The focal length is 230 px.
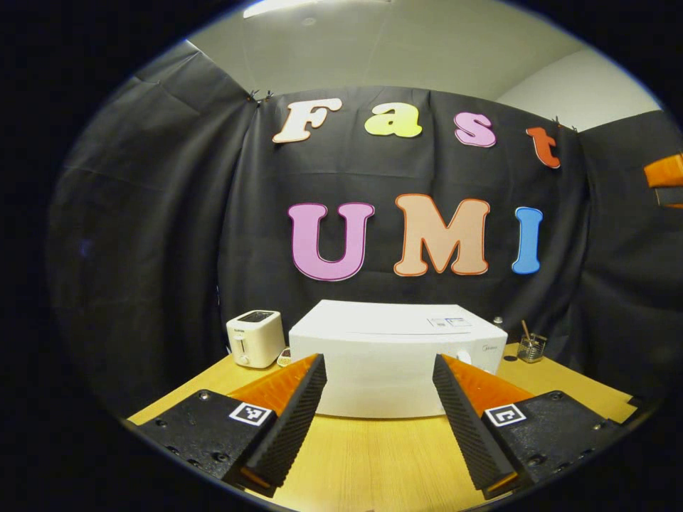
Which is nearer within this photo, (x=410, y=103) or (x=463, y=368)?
(x=463, y=368)

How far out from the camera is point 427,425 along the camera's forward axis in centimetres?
30.6

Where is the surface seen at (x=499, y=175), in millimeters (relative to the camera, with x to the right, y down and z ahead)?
(587, -361, 662)

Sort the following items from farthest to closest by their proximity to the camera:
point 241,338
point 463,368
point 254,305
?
point 254,305 → point 241,338 → point 463,368

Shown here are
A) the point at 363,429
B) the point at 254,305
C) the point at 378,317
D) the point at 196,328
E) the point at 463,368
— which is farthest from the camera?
the point at 254,305

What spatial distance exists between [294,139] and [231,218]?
455 millimetres

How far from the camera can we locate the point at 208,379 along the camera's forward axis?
18.28 inches

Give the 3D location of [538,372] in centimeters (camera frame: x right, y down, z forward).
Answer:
(57.0, 40.8, 39.8)

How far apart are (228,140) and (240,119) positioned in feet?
0.588

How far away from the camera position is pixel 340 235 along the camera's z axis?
2.500 feet

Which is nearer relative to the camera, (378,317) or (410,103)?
(378,317)

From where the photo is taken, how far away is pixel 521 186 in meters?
0.637

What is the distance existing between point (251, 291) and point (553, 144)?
59.83 inches

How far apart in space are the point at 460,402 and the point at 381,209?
0.703m

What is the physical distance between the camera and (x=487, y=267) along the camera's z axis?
2.192 feet

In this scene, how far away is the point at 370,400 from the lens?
1.141 feet

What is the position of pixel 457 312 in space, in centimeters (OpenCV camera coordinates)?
(28.5, 16.1, 49.5)

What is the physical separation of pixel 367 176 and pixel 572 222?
0.865 meters

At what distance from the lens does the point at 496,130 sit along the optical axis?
672 millimetres

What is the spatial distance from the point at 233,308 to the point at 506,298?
3.469 feet

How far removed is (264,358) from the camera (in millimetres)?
599

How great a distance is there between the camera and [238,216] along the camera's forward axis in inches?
33.13

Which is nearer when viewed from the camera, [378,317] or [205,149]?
[378,317]
